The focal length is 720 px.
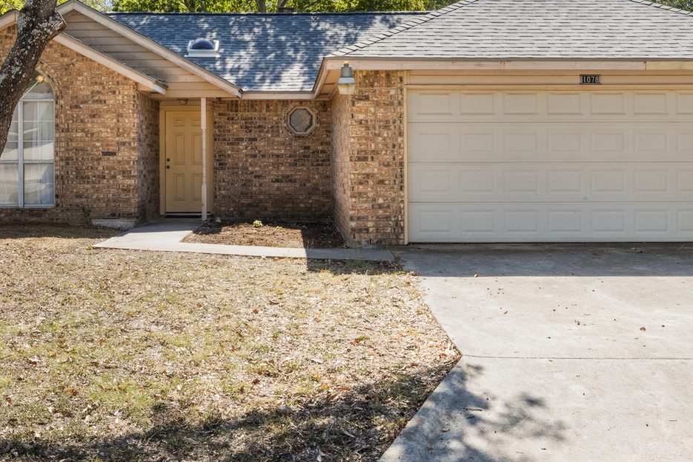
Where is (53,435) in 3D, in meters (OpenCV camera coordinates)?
(-1.68, 1.16, 4.07)

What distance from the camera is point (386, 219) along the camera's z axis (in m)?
10.9

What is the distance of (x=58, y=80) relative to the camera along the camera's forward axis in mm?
13238

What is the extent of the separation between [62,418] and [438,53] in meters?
7.80

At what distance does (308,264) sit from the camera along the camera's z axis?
964 centimetres

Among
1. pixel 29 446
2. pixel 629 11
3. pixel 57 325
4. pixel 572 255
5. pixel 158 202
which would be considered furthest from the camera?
pixel 158 202

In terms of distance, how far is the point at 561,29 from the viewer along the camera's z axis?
37.7 feet

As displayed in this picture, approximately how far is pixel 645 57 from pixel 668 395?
6.92m

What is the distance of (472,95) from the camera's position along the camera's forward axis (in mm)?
10891

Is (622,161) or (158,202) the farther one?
(158,202)

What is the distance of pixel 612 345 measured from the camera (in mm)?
6048

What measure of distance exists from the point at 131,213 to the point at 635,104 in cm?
897

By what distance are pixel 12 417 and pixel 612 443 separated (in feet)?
11.6

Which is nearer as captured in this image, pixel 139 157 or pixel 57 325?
pixel 57 325

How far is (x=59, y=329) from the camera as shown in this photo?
6086 mm

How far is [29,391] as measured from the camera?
4.66 m

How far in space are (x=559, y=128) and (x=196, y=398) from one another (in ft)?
26.5

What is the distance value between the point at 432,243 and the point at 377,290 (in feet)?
10.7

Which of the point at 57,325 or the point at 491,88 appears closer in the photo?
the point at 57,325

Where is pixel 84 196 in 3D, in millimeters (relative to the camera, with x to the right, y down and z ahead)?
(-5068, -664, 13492)

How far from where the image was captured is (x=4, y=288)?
733 cm

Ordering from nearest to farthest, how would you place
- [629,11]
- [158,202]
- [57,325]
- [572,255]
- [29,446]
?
1. [29,446]
2. [57,325]
3. [572,255]
4. [629,11]
5. [158,202]

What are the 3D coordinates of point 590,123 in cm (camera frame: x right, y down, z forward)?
(368, -165, 1109)
